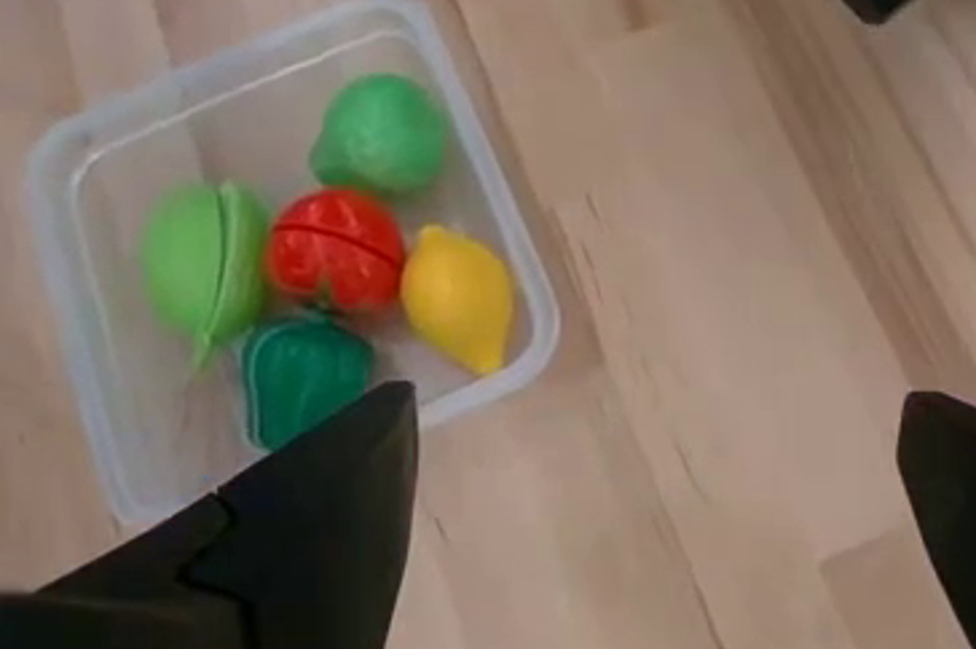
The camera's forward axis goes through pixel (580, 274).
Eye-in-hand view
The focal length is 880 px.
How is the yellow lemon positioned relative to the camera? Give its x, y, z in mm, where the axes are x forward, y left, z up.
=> (336, 44, -6)
